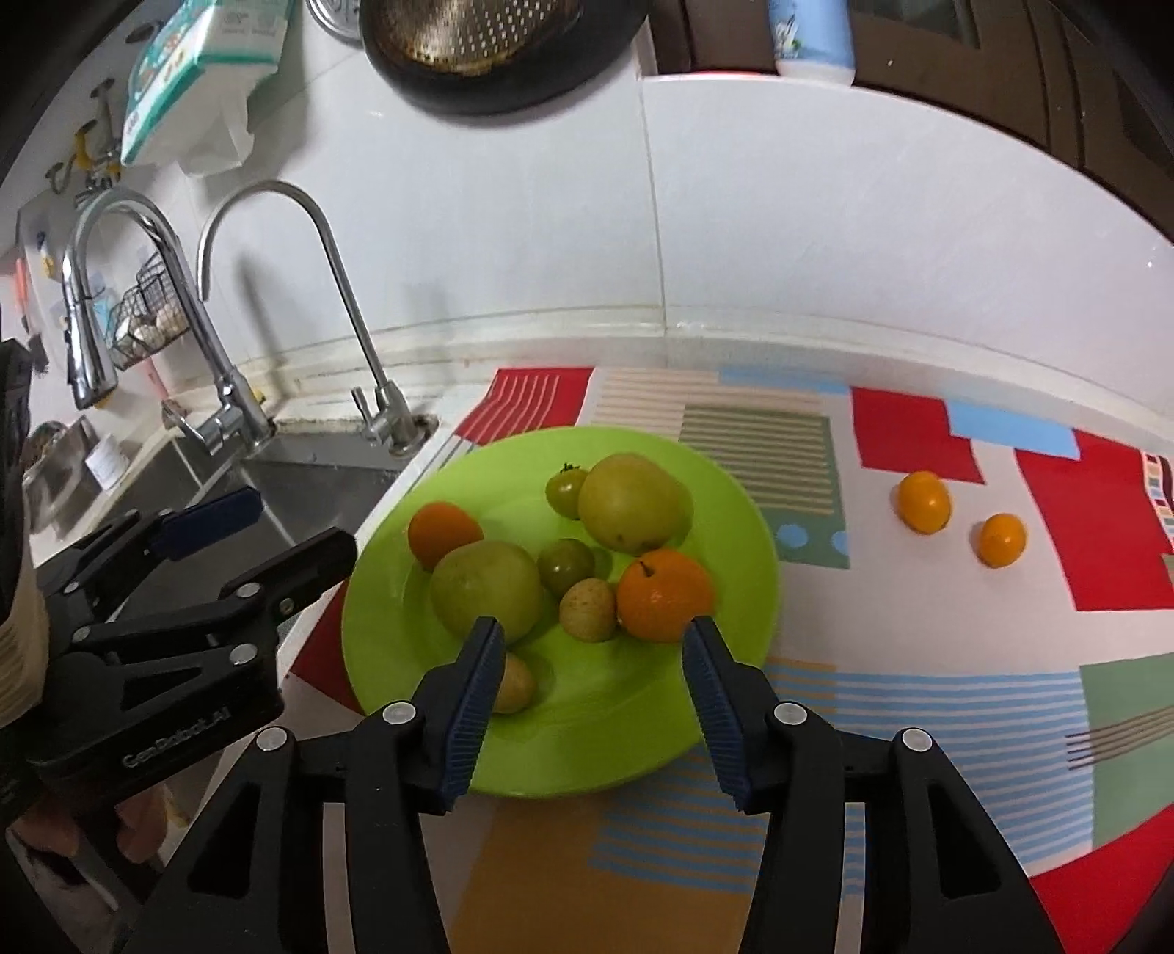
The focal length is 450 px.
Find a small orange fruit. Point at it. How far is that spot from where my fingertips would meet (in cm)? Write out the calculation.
Where the fingertips would meet: at (597, 629), depth: about 12.9 cm
Small orange fruit: at (666, 588), depth: about 17.5 cm
Ahead = object depth - fingertip depth = 17.5 - 12.9 = 4.6 cm
Right of the fingertips: about 2.8 cm
Down from the fingertips: about -0.4 cm
Total distance = sqrt(ahead^2 + right^2 + down^2) = sqrt(4.6^2 + 2.8^2 + (-0.4)^2) = 5.4 cm
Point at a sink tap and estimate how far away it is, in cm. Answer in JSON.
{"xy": [393, 425], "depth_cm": 35.7}
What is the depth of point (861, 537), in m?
0.220
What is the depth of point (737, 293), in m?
0.306
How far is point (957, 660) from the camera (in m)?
0.157
